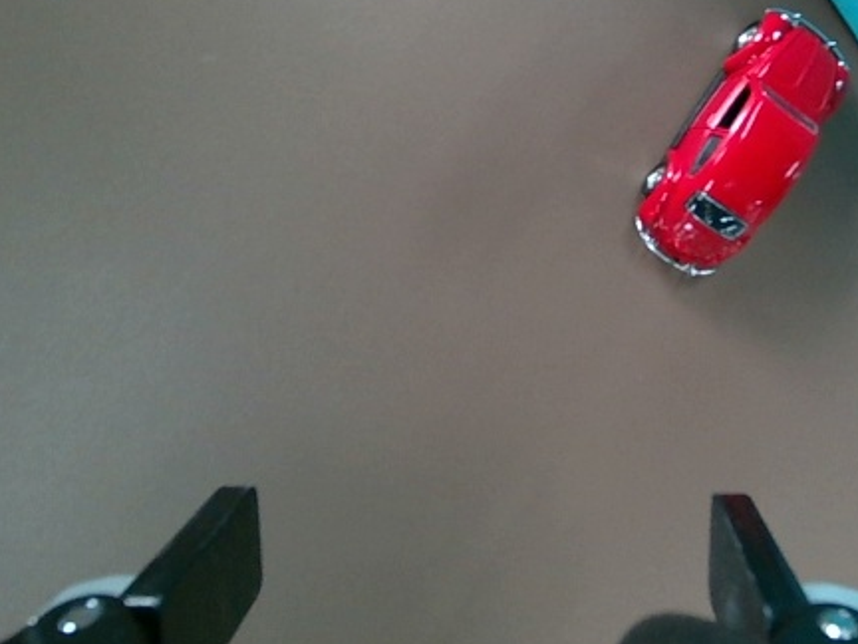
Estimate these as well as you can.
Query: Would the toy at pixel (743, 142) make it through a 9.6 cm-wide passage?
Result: yes
